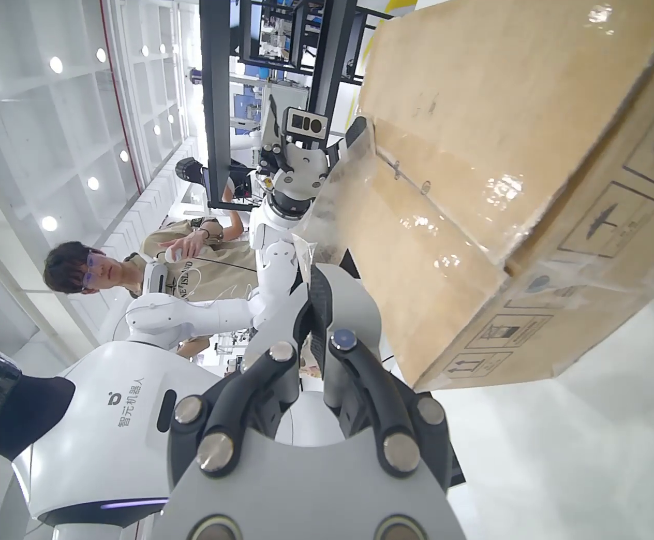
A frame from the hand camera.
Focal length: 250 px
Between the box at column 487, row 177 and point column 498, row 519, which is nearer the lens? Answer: box at column 487, row 177
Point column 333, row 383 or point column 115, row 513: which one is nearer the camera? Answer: point column 333, row 383
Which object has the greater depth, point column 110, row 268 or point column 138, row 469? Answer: point column 110, row 268
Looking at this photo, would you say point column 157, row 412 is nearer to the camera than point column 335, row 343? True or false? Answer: false
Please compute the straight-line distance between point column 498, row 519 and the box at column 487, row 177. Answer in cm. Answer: 39.4
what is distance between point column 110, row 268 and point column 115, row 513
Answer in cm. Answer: 89.4
